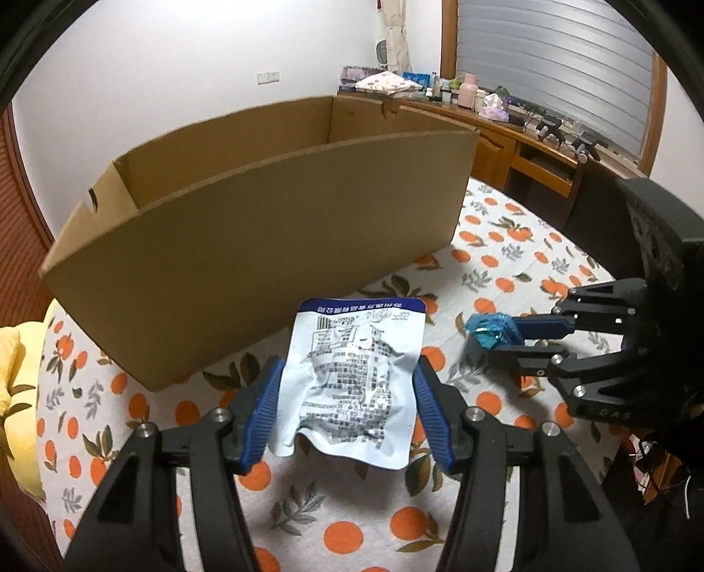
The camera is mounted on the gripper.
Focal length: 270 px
I want to know how far the cardboard box seen at <246, 247> is from the camera.
A: 13.0 cm
B: 112.2 cm
C: 54.7 cm
D: 26.7 cm
=> A: 13.0 cm
Camera distance of the white packet seen at <352, 379>?
A: 10.5 cm
B: 19.6 cm
=> A: 10.5 cm
Identify the one closer to the camera: point <303, 117> or point <156, 320>.
A: point <156, 320>
B: point <303, 117>
=> A: point <156, 320>
How far into the scene is point <549, 158>, counting from the camera?
A: 163.1 cm
B: 96.0 cm
=> B: 96.0 cm
Which is farther from the spot the photo was taken from, point <145, 273> or point <281, 351>?
A: point <281, 351>
B: point <145, 273>
=> A: point <281, 351>
So how far away from us is point <557, 233> in this picture?
A: 91.7 cm
B: 29.6 cm
C: 161.3 cm
D: 52.1 cm
=> B: 29.6 cm
distance camera point <252, 114>
A: 26.8 cm
B: 51.6 cm
=> A: 26.8 cm
